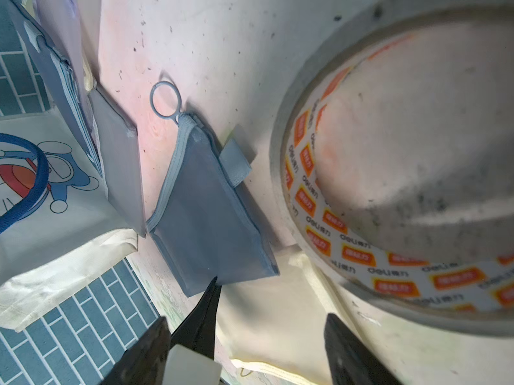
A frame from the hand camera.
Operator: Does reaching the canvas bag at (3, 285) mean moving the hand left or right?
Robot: left
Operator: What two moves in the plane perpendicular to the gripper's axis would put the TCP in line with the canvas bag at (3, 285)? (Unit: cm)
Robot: 33.5 to the left; 14.8 down
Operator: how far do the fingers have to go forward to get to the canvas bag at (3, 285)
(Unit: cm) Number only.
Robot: 15.7
